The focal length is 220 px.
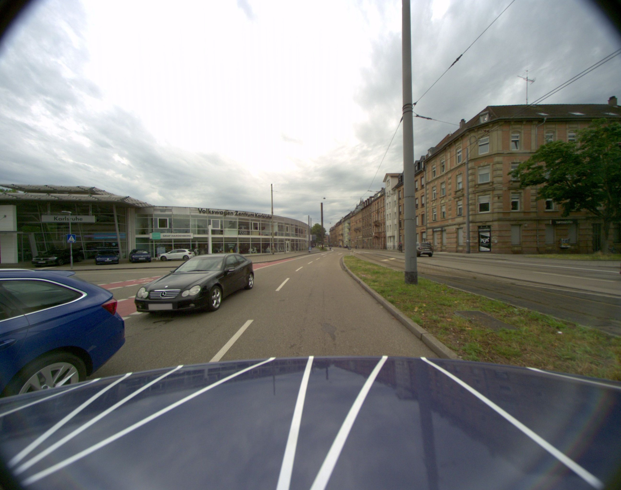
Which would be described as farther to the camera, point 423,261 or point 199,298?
point 423,261

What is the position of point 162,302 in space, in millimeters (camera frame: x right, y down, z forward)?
(-3239, 1191, 4716)

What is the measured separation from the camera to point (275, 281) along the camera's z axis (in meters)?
10.7

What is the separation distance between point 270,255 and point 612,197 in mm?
36629

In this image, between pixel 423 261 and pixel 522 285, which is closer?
pixel 522 285

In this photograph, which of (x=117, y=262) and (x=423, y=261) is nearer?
(x=423, y=261)

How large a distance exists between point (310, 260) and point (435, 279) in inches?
641

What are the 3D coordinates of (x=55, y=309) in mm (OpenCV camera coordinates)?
(-2572, 628, 2186)

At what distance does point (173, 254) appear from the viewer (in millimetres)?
27069

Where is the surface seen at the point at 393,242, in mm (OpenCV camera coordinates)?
(19774, -1342, 52773)

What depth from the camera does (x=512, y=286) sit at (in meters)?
7.99

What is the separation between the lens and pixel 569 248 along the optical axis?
2542 centimetres

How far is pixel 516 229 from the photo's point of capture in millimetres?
25432

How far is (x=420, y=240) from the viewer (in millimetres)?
39889

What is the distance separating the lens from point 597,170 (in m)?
15.4

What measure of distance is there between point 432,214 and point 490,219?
34.3 feet

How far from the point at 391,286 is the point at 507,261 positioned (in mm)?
18340

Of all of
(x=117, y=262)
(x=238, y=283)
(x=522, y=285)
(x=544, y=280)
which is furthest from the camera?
(x=117, y=262)

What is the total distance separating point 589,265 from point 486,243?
58.5ft

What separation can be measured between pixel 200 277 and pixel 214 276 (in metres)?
0.38

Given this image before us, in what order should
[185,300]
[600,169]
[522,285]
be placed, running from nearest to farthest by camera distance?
[185,300]
[522,285]
[600,169]

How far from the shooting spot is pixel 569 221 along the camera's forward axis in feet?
82.8

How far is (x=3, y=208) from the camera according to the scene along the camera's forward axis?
22.8m
